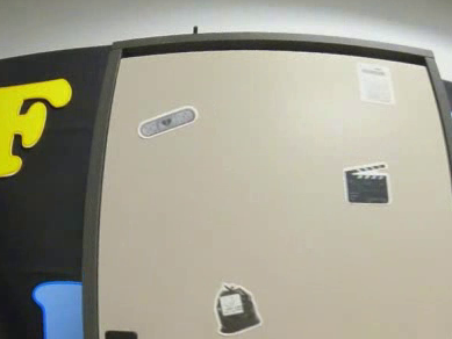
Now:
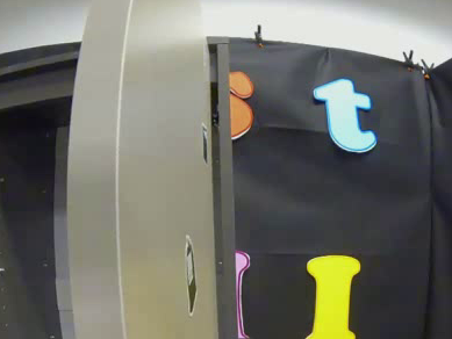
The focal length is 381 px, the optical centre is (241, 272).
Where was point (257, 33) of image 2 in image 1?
hidden
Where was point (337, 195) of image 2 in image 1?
hidden
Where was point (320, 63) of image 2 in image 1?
hidden
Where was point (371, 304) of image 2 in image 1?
out of view
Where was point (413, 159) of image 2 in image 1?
out of view
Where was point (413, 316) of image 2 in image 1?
out of view
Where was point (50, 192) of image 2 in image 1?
hidden
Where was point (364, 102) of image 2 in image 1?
out of view
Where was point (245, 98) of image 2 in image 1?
hidden
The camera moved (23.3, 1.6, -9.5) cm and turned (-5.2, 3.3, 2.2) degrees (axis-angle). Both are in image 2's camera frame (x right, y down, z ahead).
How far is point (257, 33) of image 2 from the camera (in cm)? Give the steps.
In image 1: hidden, so can't triangulate
Estimated depth: about 97.2 cm
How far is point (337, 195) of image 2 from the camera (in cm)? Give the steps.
In image 1: hidden, so can't triangulate
Estimated depth: about 104.9 cm
